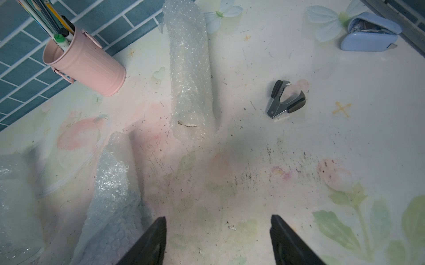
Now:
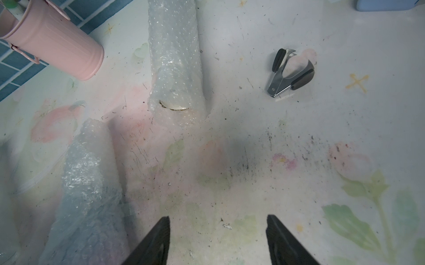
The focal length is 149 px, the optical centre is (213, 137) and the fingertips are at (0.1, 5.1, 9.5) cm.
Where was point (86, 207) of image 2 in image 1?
[114, 207]
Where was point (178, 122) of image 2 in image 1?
[191, 136]
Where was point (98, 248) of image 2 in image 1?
[124, 241]
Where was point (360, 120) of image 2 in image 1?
[344, 140]
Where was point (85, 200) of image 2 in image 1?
[113, 201]
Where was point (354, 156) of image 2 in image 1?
[338, 170]
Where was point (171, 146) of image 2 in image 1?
[184, 157]
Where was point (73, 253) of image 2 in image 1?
[105, 244]
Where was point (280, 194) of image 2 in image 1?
[277, 200]
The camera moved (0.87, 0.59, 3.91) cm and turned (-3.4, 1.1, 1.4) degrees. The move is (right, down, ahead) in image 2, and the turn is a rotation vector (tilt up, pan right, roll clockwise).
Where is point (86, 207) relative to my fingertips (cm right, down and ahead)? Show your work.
Same point in image 1: (114, 207)
Lens distortion: small
With the camera's turn undone = (114, 207) rotated by (3.4, -1.1, -1.4) degrees = (114, 200)
Parallax in x = 114 - 86 = 28 px
Pixels from centre = 114 - 213 = -99 px
Depth = (focal length * move right - pixels from centre * move ahead) / parallax = (149 * 0.87 - (-99) * 3.91) / 28 = (129.63 - (-387.09)) / 28 = 516.72 / 28 = 18.5 cm
Right of the camera: about -15.9 cm
Down from the camera: about 8.2 cm
Offset = (right, down, depth) - fingertips = (-15.9, 8.2, 18.5) - (0.1, 5.1, 9.5) = (-16.0, 3.1, 9.0) cm
Between the fingers? no
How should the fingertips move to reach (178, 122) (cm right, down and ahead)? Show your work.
Same point in image 1: (191, 136)
Lens distortion: small
With the camera's turn undone = (191, 136) rotated by (3.4, -1.1, -1.4) degrees = (188, 128)
Parallax in x = 188 - 178 = 10 px
Pixels from centre = 188 - 213 = -25 px
Depth = (focal length * move right - pixels from centre * move ahead) / parallax = (149 * 0.87 - (-25) * 3.91) / 10 = (129.63 - (-97.75)) / 10 = 227.38 / 10 = 22.7 cm
Right of the camera: about -5.4 cm
Down from the camera: about -2.1 cm
Offset = (right, down, depth) - fingertips = (-5.4, -2.1, 22.7) - (0.1, 5.1, 9.5) = (-5.5, -7.2, 13.2) cm
Between the fingers? no
